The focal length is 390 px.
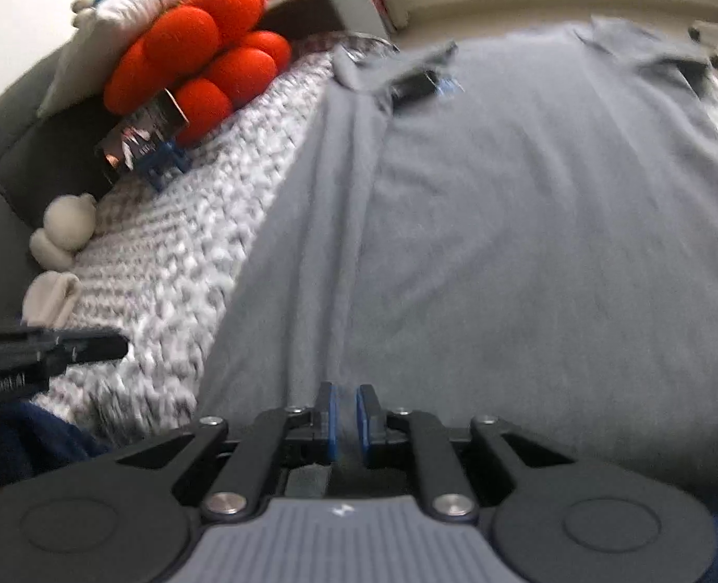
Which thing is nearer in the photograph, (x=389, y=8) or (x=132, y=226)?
(x=132, y=226)

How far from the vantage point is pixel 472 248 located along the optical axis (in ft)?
0.742

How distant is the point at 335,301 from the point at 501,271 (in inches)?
3.95

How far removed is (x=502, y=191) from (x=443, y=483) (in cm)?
22.3

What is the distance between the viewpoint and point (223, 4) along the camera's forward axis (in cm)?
49.7

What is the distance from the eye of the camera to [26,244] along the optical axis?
0.569 meters

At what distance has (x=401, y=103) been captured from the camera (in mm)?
363

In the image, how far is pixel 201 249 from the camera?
0.350m

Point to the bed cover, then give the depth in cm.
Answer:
(171,245), 39.6 cm

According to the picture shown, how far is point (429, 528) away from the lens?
5.1 cm

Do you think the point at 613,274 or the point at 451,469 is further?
the point at 613,274

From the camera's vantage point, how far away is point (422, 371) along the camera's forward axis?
0.638 feet

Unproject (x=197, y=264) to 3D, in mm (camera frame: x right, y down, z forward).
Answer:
(-151, -26, 341)

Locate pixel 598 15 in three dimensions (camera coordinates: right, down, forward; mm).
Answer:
(1190, -1345, 1250)

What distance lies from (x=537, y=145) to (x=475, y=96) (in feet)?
0.363

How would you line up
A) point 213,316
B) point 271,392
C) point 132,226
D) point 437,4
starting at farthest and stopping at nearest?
1. point 437,4
2. point 132,226
3. point 213,316
4. point 271,392

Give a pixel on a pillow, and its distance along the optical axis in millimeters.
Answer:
(129, 10), 434 millimeters

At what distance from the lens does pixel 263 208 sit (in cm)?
34.9

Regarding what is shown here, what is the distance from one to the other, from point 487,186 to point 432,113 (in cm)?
13.2
